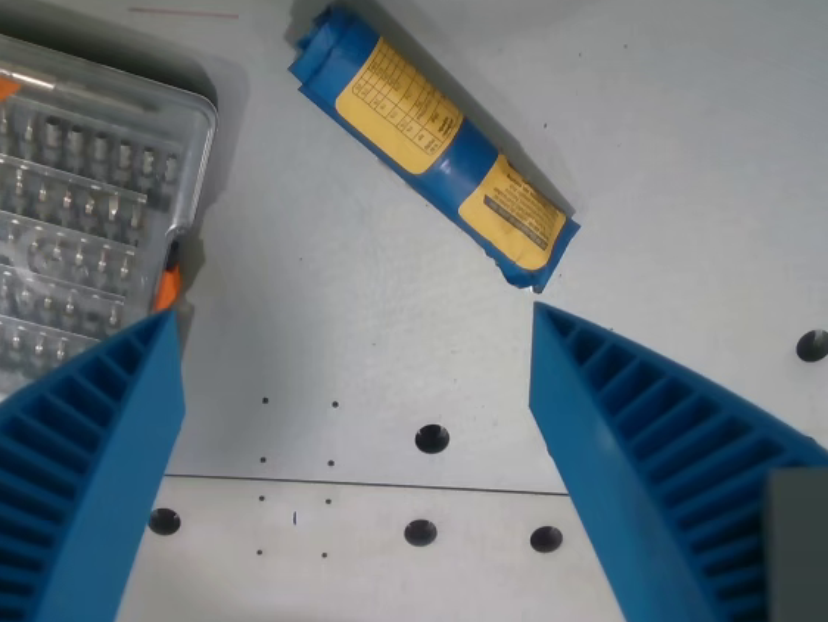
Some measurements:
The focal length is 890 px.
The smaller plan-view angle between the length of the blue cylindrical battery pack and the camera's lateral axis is 44°.
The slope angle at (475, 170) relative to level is 10°.
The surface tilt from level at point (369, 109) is 17°.
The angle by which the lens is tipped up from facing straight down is 24°.
